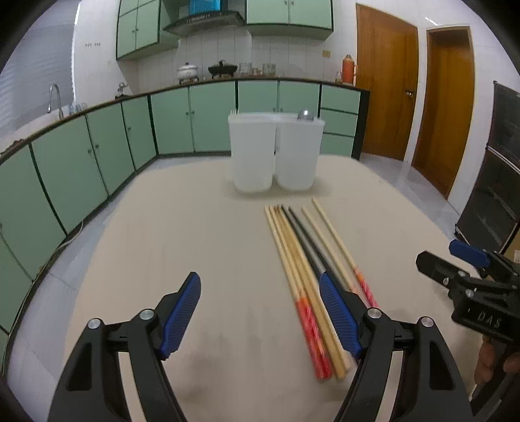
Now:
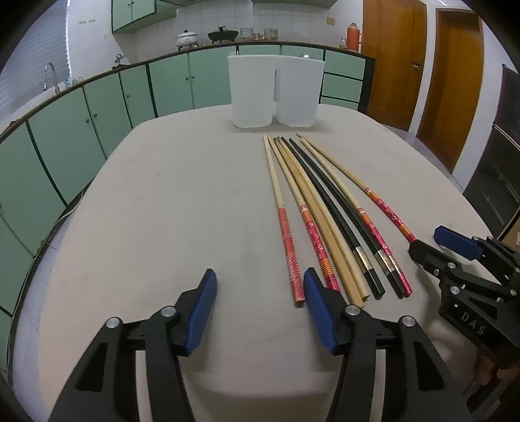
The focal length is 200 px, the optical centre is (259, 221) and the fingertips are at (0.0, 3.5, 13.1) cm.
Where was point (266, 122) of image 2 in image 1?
[266, 186]
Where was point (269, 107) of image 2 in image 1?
[269, 170]
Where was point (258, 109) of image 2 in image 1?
[258, 173]
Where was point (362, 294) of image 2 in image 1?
[345, 368]
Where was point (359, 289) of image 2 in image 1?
[342, 364]
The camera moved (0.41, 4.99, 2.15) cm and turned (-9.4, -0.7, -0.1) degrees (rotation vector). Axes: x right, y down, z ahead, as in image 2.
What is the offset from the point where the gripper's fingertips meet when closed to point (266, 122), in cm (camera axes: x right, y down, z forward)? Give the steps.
In image 1: (266, 186)
Lens distortion: too large to triangulate
Depth ≈ 30.0 cm
Right of the camera ≈ 1.1 cm
Down from the camera ≈ -16.2 cm
Offset = (right, down, depth) - fingertips = (1.1, -16.2, 30.0) - (0.0, 3.5, 13.1) = (1.1, -19.7, 16.9) cm
Would closing now pinch that exact spot? no
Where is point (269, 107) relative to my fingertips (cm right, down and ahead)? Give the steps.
In image 1: (269, 170)
Lens distortion: too large to triangulate
Depth ≈ 28.2 cm
Right of the camera ≈ 1.5 cm
Down from the camera ≈ -18.1 cm
Offset = (right, down, depth) - fingertips = (1.5, -18.1, 28.2) - (0.0, 3.5, 13.1) = (1.5, -21.6, 15.1) cm
Would closing now pinch that exact spot? no
